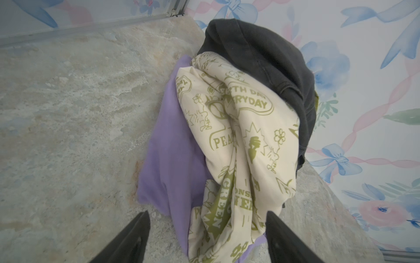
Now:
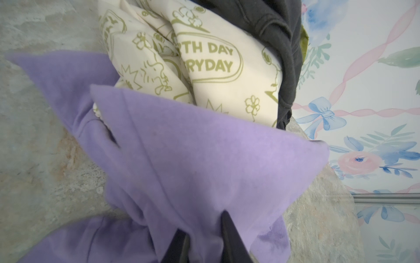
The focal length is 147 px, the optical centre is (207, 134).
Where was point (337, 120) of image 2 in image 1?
[352, 166]
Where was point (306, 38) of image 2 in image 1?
[317, 97]
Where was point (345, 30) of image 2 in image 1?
[349, 91]
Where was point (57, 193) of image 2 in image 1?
[128, 214]
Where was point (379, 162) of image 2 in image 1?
[405, 215]
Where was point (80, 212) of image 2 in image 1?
hidden
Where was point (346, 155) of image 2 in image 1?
[367, 204]
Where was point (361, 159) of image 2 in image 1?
[385, 209]
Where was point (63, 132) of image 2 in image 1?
[135, 168]
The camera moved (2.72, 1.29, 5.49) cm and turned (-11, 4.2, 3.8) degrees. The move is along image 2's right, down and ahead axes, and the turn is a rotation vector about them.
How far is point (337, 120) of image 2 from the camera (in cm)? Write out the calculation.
Same point in image 1: (352, 166)
Lens distortion: small
With the camera's turn undone = (352, 166) rotated by (11, -4.2, -3.8) degrees = (331, 128)
Disparity in y = 128 - 120 = 8 px, too small to triangulate
Depth by eye: about 48.1 cm
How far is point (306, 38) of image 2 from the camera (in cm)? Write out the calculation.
Same point in image 1: (317, 97)
Lens distortion: small, but non-square pixels can throw off triangulation
Depth by eye: about 34.4 cm
